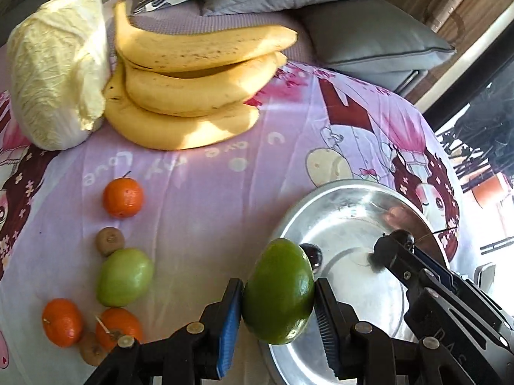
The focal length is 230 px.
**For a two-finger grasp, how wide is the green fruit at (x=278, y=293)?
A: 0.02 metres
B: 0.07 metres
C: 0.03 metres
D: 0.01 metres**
C

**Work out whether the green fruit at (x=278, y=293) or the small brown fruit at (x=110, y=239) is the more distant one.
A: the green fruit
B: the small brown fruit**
B

